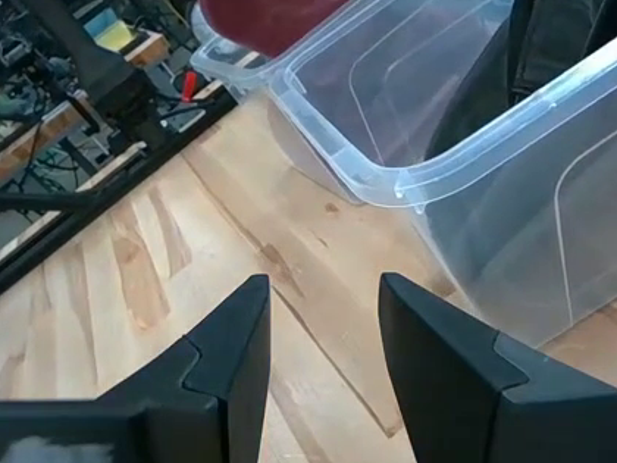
Tell me how far the end effector's fingertips are from the bin at column 603, row 178. Measure in cm. A rough figure will do.
Answer:
Around 14 centimeters, I'd say.
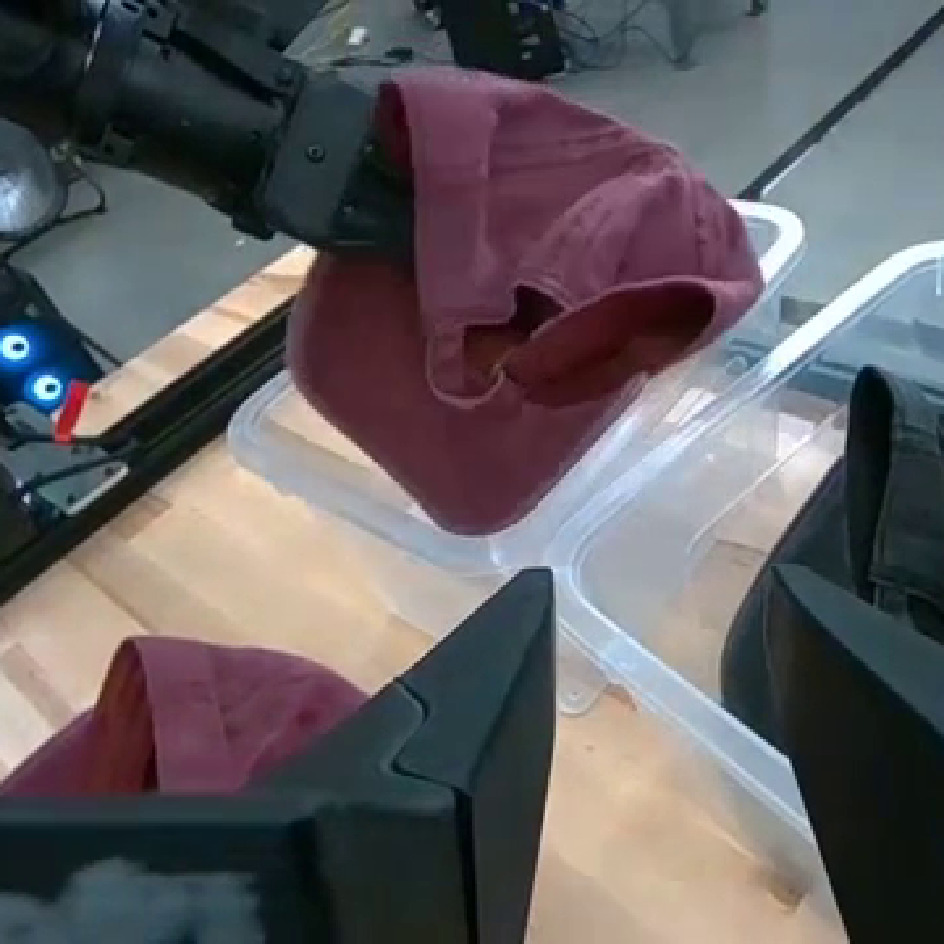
Tell me how far the end effector's fingertips are from the hat at column 475, row 357. Measure in cm. A rough figure will do.
Answer:
Around 20 centimeters, I'd say.
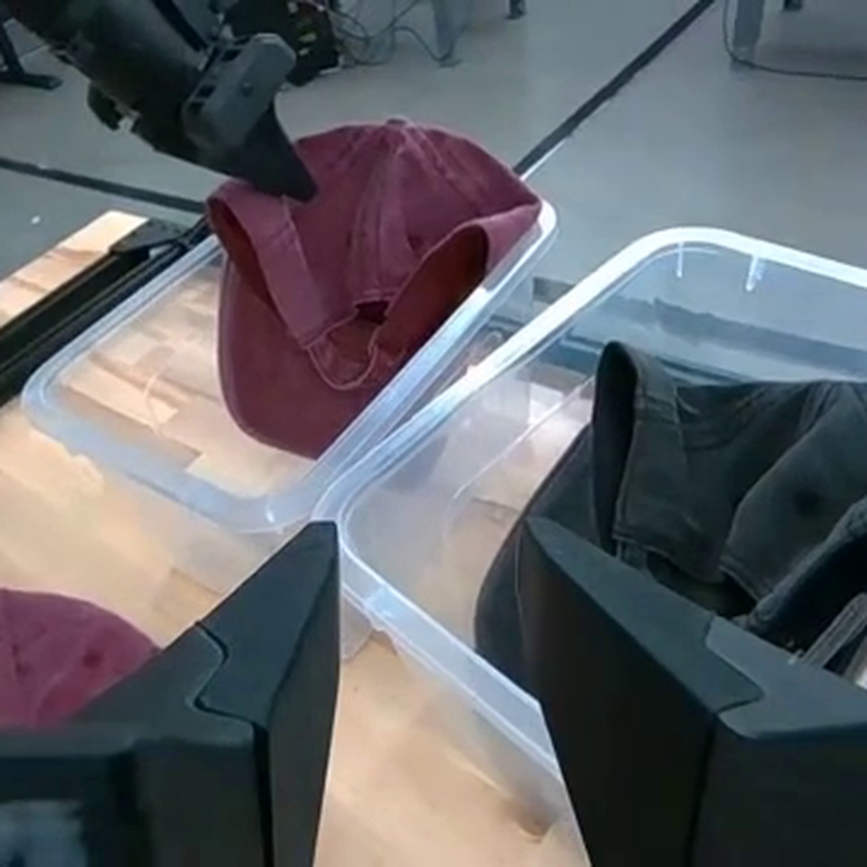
Tell me how far the end effector's fingertips are from the hat at column 360, row 263. Measure in cm. A rough figure will do.
Answer:
Around 37 centimeters, I'd say.
